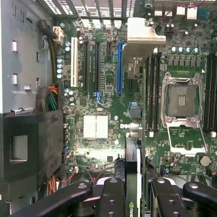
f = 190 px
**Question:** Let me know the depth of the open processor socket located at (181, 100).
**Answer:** 0.334 metres

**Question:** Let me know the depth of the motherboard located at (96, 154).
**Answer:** 0.352 metres

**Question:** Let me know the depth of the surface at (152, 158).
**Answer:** 0.346 metres

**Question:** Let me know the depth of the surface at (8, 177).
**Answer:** 0.215 metres

